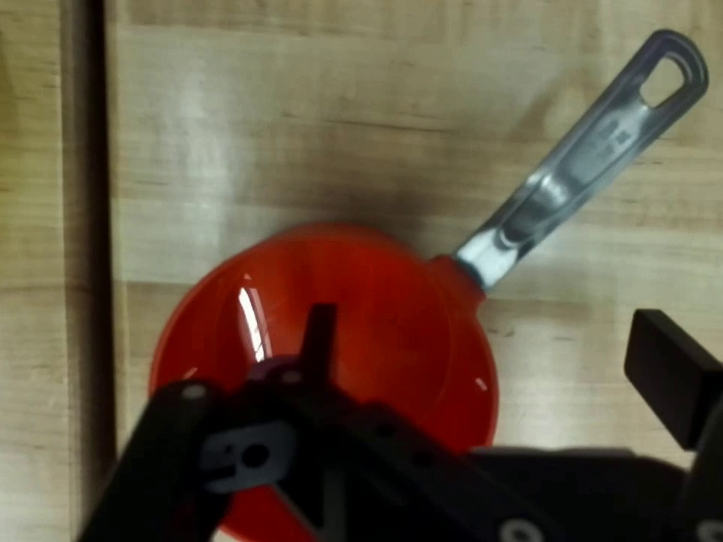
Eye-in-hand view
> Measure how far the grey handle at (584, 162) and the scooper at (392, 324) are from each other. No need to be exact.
I'd say 7 cm.
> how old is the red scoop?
can't tell from the photo
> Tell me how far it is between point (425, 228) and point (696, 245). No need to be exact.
Estimated: 9 cm.
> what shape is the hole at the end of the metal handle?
It's an elongated, rounded slot, a bit like a teardrop.
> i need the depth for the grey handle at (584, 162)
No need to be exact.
About 14 cm from the camera.
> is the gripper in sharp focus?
No, the gripper parts near the camera look blurry.
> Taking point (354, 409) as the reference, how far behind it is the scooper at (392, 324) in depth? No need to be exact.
My estimate is 7 cm.
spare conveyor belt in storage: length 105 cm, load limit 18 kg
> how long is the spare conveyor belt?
105 cm
